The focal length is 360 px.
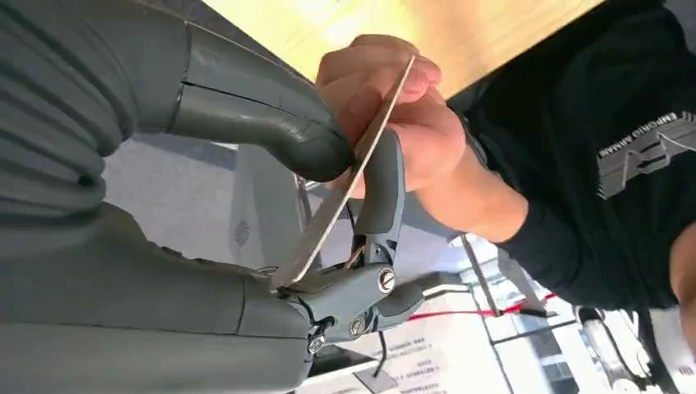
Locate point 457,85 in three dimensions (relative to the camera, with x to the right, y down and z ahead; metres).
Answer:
(0.148, -0.154, 0.481)

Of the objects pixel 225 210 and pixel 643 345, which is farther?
pixel 225 210

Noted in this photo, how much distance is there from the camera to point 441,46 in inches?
16.22

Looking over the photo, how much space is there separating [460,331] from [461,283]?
0.686 metres

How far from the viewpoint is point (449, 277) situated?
498.6 cm

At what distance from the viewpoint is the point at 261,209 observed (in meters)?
1.259

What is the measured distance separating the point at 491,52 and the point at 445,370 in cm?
497.0

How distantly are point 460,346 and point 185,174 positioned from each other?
424.3 centimetres

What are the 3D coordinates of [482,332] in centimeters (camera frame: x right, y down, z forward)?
(181.2, 180.2, 479.7)

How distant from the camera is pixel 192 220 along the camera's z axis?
83.60 inches

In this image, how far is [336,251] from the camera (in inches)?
122.09

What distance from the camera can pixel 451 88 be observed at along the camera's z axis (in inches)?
18.93

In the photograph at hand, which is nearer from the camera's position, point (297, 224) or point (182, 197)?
point (297, 224)

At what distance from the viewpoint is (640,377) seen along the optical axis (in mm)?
1321

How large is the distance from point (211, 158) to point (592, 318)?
178.6cm

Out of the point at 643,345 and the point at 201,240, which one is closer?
the point at 643,345

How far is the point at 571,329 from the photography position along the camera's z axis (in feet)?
13.755

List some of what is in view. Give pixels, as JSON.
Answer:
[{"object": "thin pale card", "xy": [328, 206]}]
